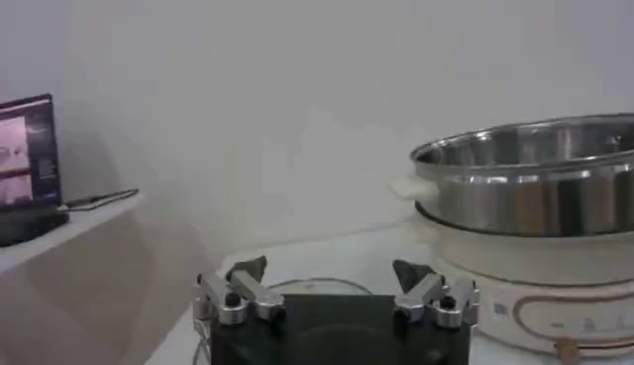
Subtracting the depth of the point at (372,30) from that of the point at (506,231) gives -381 millimetres.
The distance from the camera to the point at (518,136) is 510 millimetres.
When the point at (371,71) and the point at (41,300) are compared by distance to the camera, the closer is the point at (371,71).
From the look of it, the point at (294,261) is 731 millimetres from the camera.
